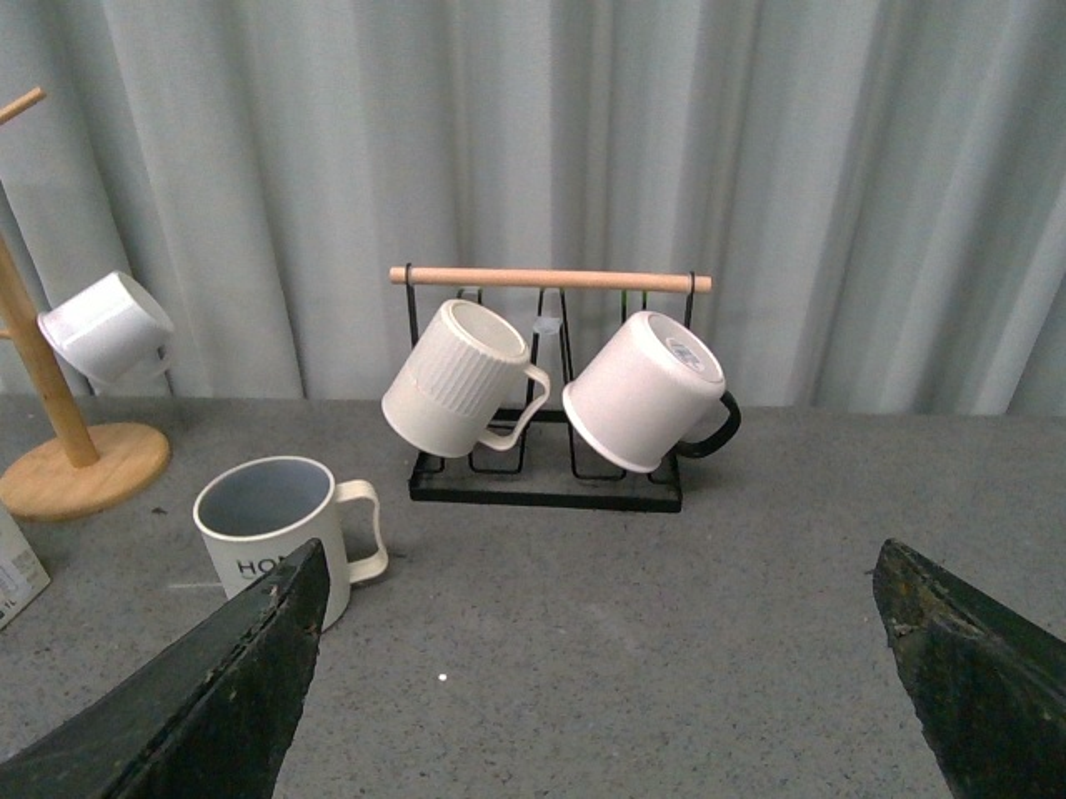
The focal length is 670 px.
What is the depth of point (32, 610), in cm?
45.1
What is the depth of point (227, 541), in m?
0.371
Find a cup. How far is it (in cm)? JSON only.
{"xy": [264, 506], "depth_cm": 44.2}
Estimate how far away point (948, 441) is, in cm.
63.9
